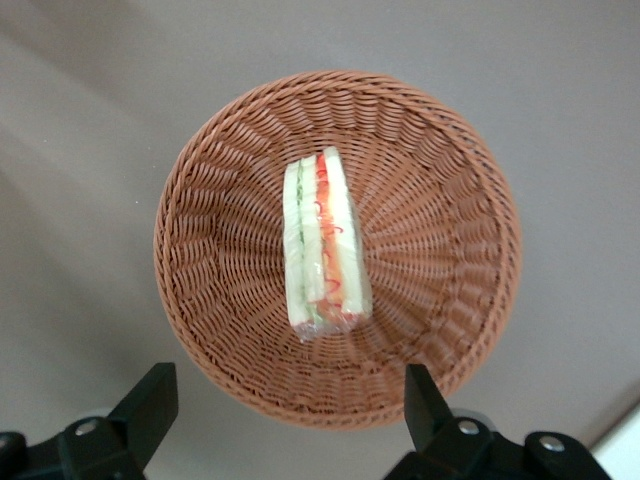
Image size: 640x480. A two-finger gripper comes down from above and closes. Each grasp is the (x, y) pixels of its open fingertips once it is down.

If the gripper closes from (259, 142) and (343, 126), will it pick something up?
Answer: No

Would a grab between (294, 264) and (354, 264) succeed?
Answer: No

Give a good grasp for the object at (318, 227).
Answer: [[273, 270], [376, 259]]

